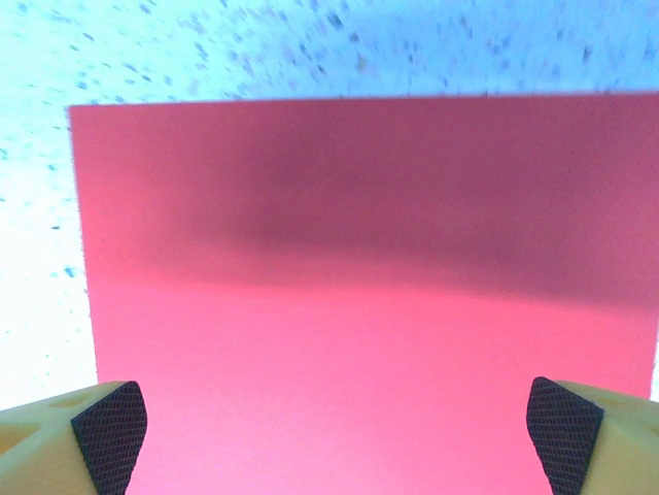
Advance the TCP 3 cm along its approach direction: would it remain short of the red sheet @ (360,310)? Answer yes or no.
Yes.

